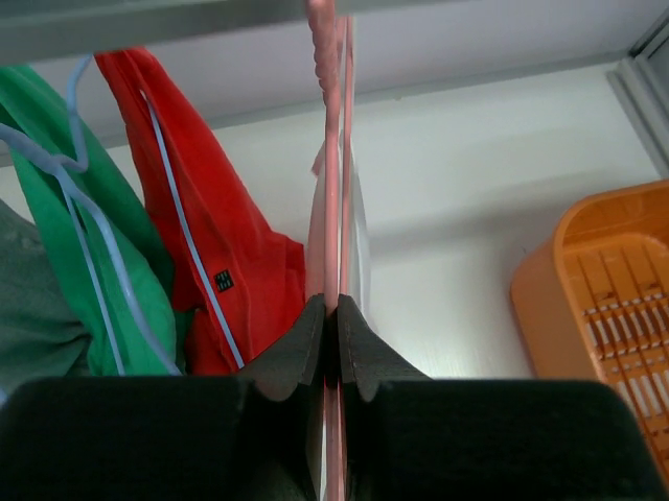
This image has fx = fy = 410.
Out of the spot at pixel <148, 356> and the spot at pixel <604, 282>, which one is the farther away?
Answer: The spot at pixel <604, 282> sits farther back.
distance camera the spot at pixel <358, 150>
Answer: Around 62.8 centimetres.
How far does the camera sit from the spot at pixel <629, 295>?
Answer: Around 54.0 centimetres.
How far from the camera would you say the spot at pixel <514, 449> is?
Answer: Depth: 3.0 centimetres.
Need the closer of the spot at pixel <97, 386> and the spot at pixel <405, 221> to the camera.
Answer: That would be the spot at pixel <97, 386>.
